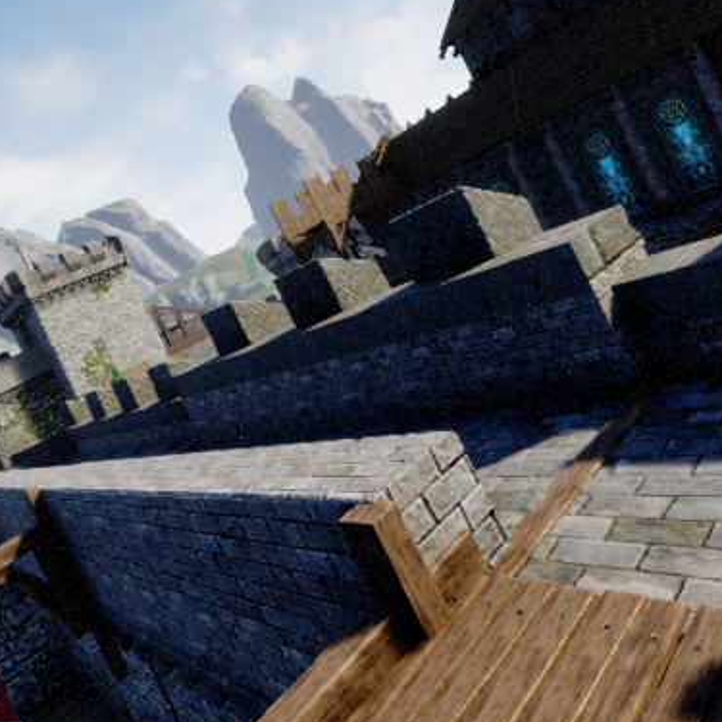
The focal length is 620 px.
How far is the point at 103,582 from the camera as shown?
35.1ft

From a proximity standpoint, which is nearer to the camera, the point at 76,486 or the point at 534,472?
the point at 534,472

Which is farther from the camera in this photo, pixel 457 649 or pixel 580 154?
pixel 580 154

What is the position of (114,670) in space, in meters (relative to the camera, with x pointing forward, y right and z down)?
(12.07, -4.80, 5.90)

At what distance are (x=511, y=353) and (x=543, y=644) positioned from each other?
13.8ft

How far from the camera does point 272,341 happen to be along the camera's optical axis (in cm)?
1086

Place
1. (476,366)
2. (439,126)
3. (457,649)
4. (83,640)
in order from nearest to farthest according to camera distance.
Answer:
(457,649)
(476,366)
(83,640)
(439,126)

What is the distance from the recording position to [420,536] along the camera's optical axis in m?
4.52

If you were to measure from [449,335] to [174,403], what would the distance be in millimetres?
9276

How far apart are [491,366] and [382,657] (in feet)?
14.5

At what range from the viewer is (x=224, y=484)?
6.16 m

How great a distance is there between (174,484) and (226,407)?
5764 mm

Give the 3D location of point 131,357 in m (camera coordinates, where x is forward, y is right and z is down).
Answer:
(56.11, -21.78, -0.42)

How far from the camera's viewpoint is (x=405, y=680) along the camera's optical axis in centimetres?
398

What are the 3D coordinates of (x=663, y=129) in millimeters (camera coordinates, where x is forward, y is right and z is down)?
(25412, 11692, -9244)

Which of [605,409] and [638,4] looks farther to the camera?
[638,4]

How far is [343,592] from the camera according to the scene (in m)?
5.05

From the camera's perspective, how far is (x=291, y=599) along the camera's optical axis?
18.9 ft

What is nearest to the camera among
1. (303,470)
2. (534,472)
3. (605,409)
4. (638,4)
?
(303,470)

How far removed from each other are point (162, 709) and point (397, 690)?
38.5 ft

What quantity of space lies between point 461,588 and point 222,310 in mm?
8997

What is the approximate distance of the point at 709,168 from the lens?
82.6 feet

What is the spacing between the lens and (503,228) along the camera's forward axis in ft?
26.5
